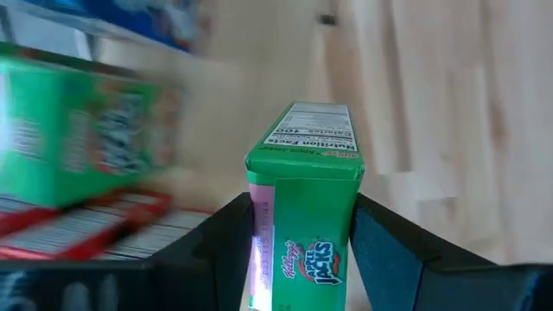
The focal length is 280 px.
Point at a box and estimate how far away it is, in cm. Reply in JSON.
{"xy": [304, 160], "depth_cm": 8.9}
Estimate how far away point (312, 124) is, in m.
0.13
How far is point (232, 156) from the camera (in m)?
0.40
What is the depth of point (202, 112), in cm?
39.7
